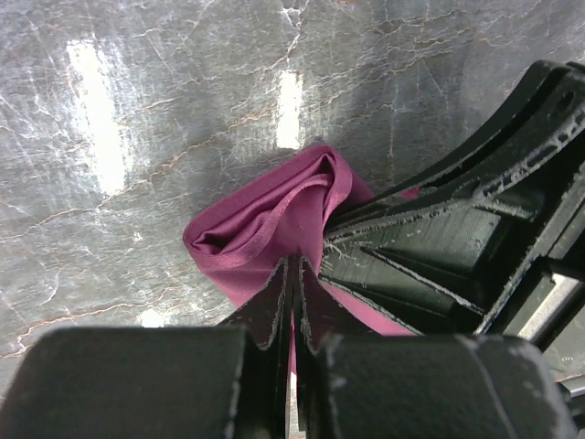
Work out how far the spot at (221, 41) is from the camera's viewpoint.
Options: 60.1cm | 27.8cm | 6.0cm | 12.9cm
12.9cm
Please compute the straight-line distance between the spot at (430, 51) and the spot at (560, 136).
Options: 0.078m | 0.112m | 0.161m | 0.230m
0.078m
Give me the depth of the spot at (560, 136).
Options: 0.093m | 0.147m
0.093m
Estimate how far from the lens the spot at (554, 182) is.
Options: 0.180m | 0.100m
0.100m
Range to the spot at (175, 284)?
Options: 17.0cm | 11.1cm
17.0cm
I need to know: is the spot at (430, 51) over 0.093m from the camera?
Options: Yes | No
Yes
